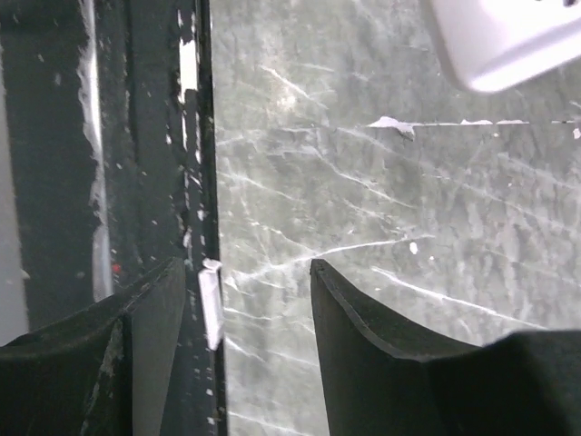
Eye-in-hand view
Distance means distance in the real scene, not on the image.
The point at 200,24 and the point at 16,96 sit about 12.1 cm from each other.
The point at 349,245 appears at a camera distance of 27.3 cm.
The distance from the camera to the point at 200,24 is 24.3 cm.
